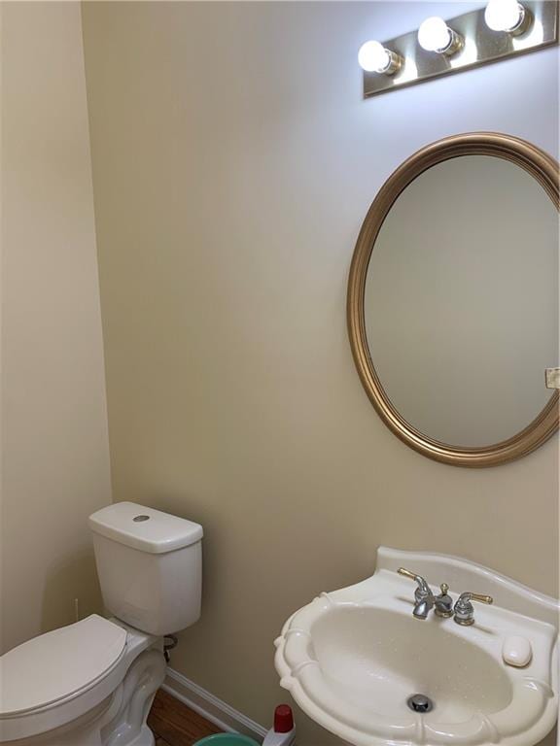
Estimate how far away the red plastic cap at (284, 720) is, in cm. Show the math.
Endpoints: (283, 703), (283, 733)
Actual size ≈ 8.8 cm
Apparent size = 733 - 703 = 30 px
Focal length ≈ 580 px
Depth = focal length · actual size / apparent size = 580 · 8.8 / 30 = 170.1 cm
